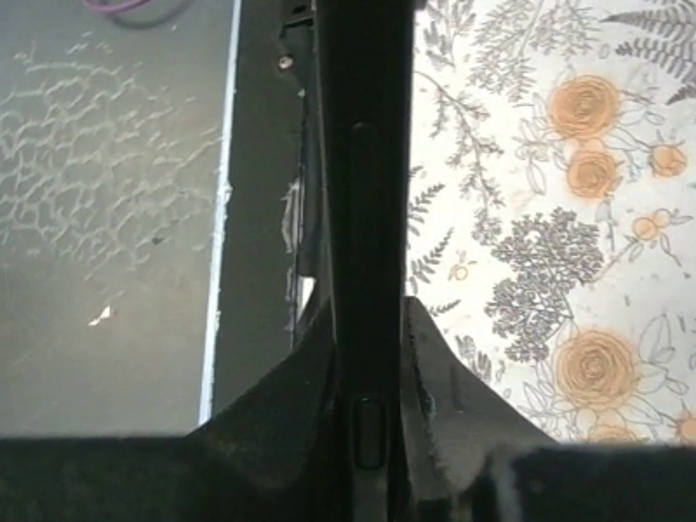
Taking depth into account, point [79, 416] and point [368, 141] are 51 centimeters apart.
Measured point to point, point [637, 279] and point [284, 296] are 21 centimeters apart.
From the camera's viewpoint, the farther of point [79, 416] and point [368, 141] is point [79, 416].
